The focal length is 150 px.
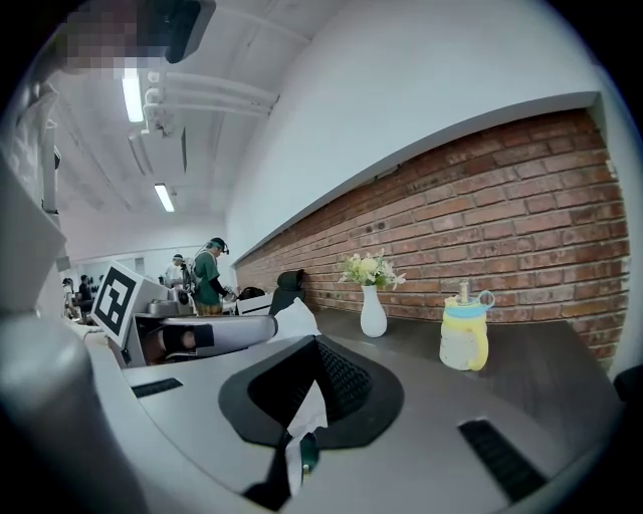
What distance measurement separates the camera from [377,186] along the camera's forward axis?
67.4 cm

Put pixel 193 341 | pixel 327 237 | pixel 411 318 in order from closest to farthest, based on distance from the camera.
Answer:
pixel 193 341, pixel 411 318, pixel 327 237

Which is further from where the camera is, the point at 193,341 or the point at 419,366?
the point at 419,366

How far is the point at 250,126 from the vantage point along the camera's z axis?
158.8cm

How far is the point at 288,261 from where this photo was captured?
144.6cm

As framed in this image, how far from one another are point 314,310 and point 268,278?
1.000 metres

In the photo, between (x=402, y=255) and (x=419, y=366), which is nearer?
(x=419, y=366)

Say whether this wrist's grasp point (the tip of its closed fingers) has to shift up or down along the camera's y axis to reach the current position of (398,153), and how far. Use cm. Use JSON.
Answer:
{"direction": "up", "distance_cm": 45.9}

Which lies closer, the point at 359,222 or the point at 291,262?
the point at 359,222

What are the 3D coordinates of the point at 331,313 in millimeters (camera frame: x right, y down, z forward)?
(77, 330, 898)

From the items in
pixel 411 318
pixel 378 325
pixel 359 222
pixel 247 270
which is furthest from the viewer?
pixel 247 270

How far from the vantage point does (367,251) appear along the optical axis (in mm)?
766

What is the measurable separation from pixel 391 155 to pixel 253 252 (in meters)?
2.371

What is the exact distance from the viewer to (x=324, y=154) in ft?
2.443

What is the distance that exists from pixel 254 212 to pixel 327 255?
124.9 cm

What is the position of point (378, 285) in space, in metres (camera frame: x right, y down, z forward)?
(0.215, 0.092, 0.519)

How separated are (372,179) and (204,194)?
3816 mm

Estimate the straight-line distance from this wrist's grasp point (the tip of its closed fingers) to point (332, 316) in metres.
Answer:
0.795

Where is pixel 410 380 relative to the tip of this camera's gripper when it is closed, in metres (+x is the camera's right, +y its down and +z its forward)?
(0.228, 0.239, 0.166)

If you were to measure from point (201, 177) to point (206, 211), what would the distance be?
152.2cm

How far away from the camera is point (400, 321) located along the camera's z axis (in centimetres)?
60.3

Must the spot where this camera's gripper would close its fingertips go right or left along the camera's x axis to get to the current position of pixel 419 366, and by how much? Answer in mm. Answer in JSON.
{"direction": "right", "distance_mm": 277}

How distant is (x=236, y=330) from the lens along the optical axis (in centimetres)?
11.6

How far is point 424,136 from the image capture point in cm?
36.3

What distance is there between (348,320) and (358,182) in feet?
2.299

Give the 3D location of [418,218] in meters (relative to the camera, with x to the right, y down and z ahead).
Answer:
(0.412, -0.172, 0.547)

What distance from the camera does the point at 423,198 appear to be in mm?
518
